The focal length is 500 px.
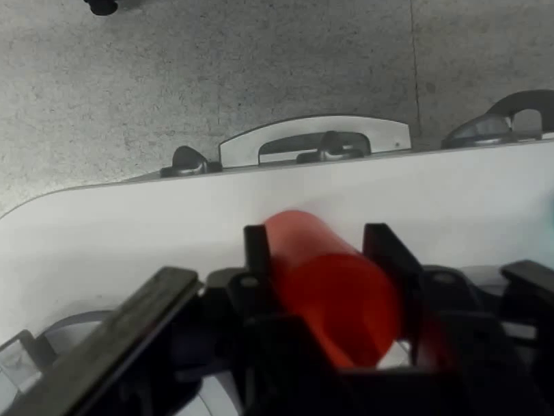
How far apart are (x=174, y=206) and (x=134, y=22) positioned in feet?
1.737

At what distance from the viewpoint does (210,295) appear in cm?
12.5

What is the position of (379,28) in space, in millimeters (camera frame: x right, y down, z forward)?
(129, -229, 654)

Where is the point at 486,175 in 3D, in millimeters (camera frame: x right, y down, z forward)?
(87, -14, 219)

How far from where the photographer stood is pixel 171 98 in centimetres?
68.0

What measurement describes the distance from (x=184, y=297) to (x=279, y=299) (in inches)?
0.87

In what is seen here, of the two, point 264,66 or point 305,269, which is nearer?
point 305,269

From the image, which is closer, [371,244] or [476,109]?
[371,244]

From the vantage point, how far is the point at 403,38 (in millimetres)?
654

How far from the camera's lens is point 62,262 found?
234 millimetres

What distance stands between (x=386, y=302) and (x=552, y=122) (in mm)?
269

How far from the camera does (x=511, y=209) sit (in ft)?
0.724

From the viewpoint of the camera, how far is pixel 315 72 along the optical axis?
26.16 inches

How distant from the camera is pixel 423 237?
8.81 inches

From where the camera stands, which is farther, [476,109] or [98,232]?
[476,109]

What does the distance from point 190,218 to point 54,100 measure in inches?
22.00

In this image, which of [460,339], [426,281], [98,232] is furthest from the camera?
[98,232]

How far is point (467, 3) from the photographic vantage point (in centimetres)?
64.5

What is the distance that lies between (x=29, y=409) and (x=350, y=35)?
0.647 metres

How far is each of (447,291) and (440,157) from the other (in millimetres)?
112

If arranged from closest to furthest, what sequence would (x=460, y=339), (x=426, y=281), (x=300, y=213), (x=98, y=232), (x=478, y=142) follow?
1. (x=460, y=339)
2. (x=426, y=281)
3. (x=300, y=213)
4. (x=98, y=232)
5. (x=478, y=142)

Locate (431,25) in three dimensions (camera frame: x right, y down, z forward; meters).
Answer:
(0.193, -0.229, 0.650)

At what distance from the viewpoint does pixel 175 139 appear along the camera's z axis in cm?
68.6
